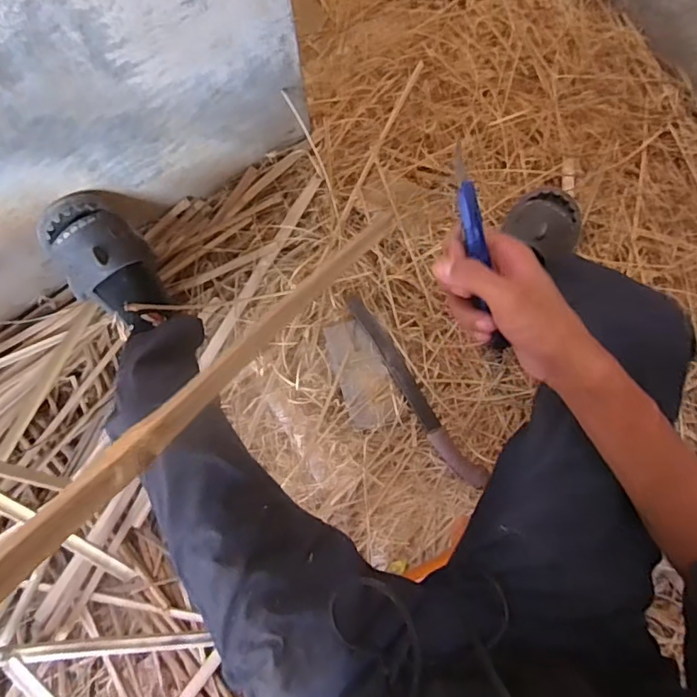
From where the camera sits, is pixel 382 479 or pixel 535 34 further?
pixel 535 34

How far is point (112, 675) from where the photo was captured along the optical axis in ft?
2.870

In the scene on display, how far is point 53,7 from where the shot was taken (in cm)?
59.1

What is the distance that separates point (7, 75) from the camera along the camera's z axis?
624mm

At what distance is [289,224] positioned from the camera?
3.358 ft

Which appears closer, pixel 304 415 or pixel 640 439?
pixel 640 439

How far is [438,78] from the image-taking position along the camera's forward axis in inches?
42.14

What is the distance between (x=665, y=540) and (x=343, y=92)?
100.8 centimetres

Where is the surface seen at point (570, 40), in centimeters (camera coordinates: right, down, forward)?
(44.7, -61.9, 104.4)

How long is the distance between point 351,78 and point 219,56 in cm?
41.2

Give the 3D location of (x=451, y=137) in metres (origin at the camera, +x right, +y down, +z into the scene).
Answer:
(0.201, -0.410, 1.017)

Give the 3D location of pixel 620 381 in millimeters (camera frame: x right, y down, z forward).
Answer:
(194, 23, 374)

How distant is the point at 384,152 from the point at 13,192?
626mm

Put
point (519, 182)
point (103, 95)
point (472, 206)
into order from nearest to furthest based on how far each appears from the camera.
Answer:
point (472, 206), point (103, 95), point (519, 182)

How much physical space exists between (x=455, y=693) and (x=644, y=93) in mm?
1115

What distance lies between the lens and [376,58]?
1107mm

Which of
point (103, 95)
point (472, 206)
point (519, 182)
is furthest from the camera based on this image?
point (519, 182)

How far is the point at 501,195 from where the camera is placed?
0.971 metres

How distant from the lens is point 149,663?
0.883m

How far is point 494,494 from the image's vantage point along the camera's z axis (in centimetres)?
61.0

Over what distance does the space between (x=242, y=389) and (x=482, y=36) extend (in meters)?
0.858

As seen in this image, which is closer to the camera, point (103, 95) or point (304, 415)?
point (103, 95)

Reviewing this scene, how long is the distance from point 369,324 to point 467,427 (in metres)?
0.255
